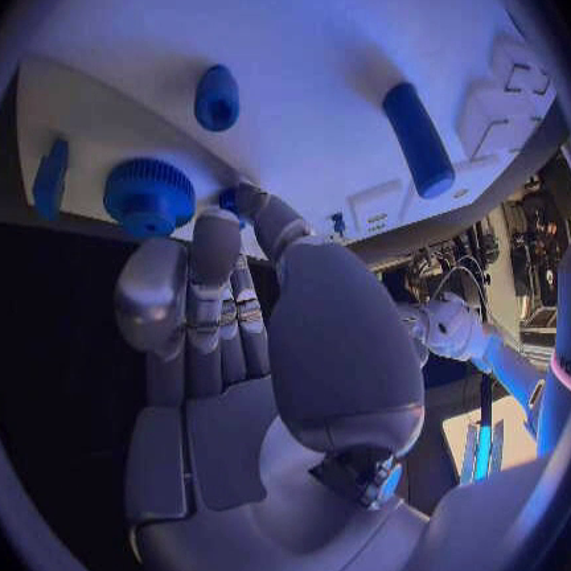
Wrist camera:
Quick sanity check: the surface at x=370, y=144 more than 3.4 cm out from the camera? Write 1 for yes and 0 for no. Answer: 1
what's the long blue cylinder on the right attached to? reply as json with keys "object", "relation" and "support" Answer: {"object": "long blue cylinder", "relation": "on", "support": "white panel"}
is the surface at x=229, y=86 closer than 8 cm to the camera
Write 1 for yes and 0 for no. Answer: 1
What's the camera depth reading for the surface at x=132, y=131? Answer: 4.9 cm
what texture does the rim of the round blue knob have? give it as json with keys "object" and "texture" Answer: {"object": "round blue knob", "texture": "ridged"}
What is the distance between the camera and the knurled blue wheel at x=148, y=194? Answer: 7.7 cm
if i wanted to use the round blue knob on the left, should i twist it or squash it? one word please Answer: twist
